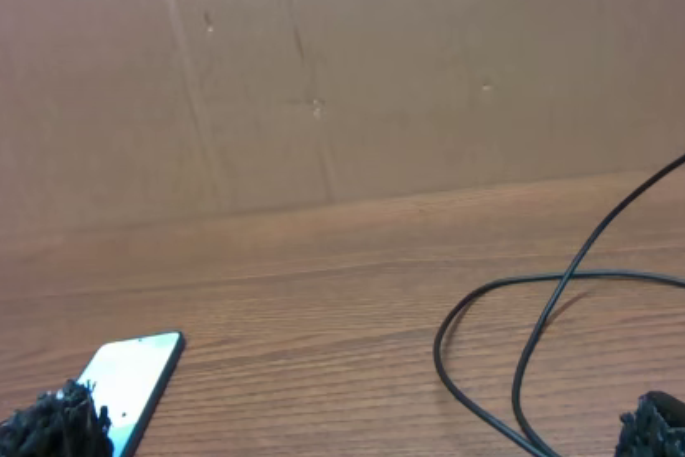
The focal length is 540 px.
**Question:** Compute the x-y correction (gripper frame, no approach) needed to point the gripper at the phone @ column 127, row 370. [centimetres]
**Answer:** Left: 19.3 cm and down: 20.5 cm

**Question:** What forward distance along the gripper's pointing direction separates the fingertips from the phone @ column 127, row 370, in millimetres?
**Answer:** 254 mm

